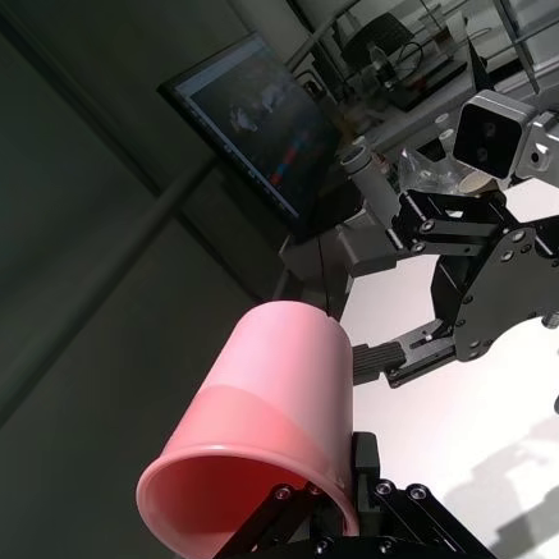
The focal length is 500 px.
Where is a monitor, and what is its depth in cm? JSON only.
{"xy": [253, 117], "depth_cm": 112.0}
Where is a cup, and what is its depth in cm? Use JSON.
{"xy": [271, 409], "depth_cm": 14.1}
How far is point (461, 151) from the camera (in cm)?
32.6
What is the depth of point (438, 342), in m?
0.255
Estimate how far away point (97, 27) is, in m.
1.460
